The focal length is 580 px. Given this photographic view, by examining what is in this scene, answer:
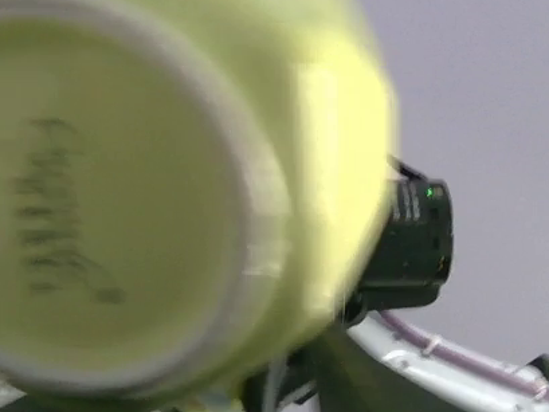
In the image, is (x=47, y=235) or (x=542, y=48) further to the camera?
(x=542, y=48)

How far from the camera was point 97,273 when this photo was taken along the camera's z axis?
0.060 m

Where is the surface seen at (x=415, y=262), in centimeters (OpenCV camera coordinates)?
(7.0, 2.9, 29.3)

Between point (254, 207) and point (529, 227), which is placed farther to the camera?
point (529, 227)

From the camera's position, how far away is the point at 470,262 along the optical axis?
77.8cm

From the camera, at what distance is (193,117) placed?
5.4cm

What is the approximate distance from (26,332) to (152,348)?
14 mm

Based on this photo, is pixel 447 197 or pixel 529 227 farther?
pixel 529 227

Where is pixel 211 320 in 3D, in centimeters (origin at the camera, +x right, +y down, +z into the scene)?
(-0.7, 1.2, 6.1)

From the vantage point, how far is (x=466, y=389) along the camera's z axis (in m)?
0.375

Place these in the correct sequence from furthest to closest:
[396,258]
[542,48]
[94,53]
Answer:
[542,48], [396,258], [94,53]

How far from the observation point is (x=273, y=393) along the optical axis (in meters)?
0.147

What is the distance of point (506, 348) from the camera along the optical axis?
30.75 inches

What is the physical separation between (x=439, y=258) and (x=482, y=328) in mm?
549

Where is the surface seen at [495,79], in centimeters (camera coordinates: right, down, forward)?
(27.6, -15.7, 74.8)

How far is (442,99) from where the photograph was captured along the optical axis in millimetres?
766

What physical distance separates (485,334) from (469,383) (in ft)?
1.443

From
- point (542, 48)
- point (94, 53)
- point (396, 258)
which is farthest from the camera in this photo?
point (542, 48)

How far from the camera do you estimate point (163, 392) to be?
0.219ft

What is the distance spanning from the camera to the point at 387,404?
84mm

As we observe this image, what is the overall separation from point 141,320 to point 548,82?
2.541 feet
